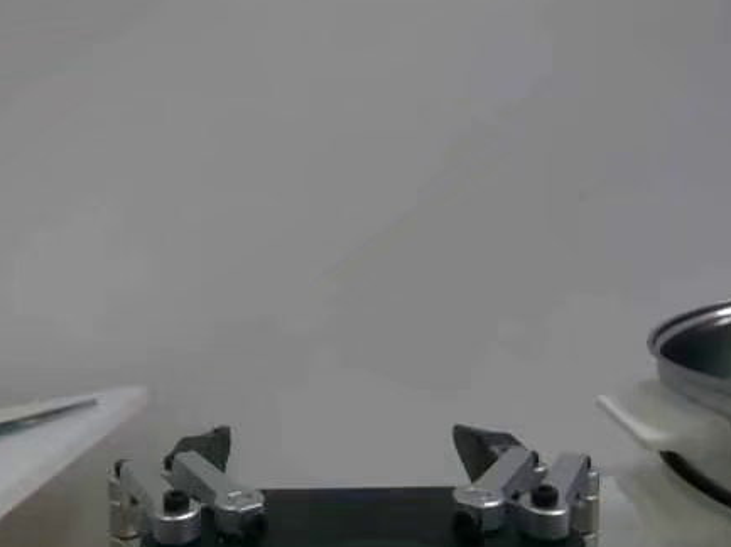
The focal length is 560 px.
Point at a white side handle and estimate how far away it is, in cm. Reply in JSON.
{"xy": [671, 424], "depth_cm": 30.9}
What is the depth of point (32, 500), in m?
0.729
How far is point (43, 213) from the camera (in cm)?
65.8
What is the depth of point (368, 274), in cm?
64.0
